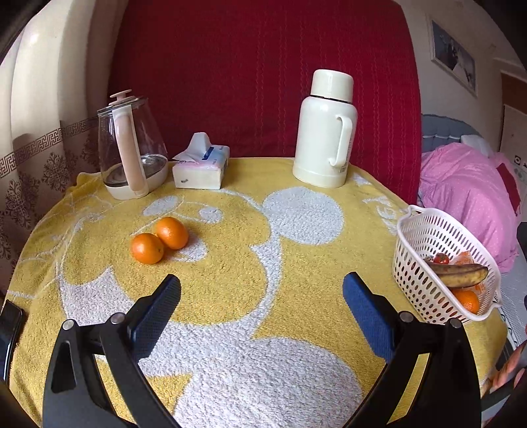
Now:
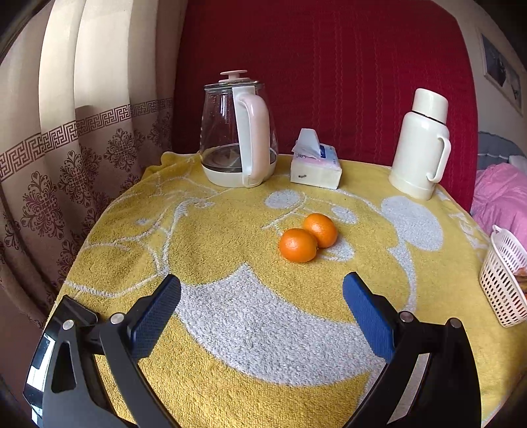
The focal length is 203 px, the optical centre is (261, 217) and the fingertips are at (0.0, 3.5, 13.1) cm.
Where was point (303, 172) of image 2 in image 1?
[184, 176]
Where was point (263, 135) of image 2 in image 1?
[131, 151]
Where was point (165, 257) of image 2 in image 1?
[61, 264]
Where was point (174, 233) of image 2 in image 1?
[70, 245]
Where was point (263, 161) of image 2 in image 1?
[137, 174]
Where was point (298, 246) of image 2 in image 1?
[143, 249]
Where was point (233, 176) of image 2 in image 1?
[125, 189]
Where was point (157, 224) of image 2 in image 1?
[63, 239]
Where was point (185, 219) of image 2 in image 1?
[79, 233]
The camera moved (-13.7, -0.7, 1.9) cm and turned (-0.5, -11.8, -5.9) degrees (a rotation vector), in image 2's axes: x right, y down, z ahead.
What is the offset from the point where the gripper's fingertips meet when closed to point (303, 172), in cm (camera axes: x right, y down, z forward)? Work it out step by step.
Same point in image 1: (184, 176)
Lens distortion: too large to triangulate
Depth by eye ~ 36.1 cm
Right of the camera ~ 7.7 cm
Down from the camera ~ -8.3 cm
Offset = (right, down, depth) - fingertips = (7.7, -8.3, 36.1) - (0.0, 3.5, 13.1) = (7.7, -11.8, 23.0) cm
Would the fingertips close on that exact spot? no
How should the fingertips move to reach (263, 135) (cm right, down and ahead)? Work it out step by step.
Same point in image 1: (131, 151)
Lens distortion: too large to triangulate
Depth by eye ~ 26.2 cm
Right of the camera ~ 0.3 cm
Down from the camera ~ -11.2 cm
Offset = (right, down, depth) - fingertips = (0.3, -11.2, 26.2) - (0.0, 3.5, 13.1) = (0.3, -14.7, 13.1) cm
Would the fingertips close on that exact spot? no
